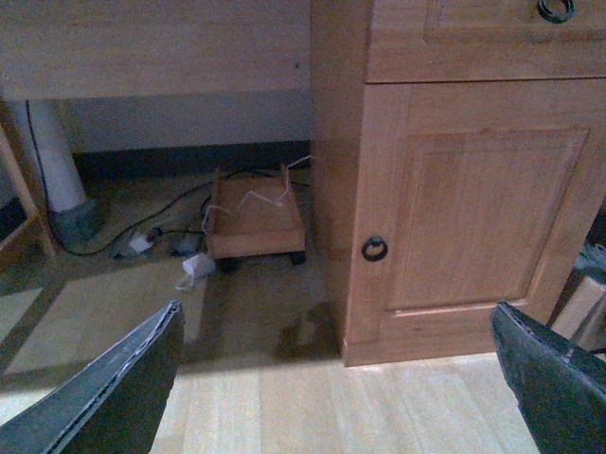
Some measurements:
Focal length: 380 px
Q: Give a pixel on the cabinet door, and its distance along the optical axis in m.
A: (x=472, y=228), 0.565 m
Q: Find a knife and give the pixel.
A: I can't see the knife here.
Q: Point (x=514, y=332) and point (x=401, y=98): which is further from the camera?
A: Point (x=401, y=98).
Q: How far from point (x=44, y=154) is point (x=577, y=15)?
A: Around 1.261 m.
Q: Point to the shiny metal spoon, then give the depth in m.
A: I don't see a shiny metal spoon.
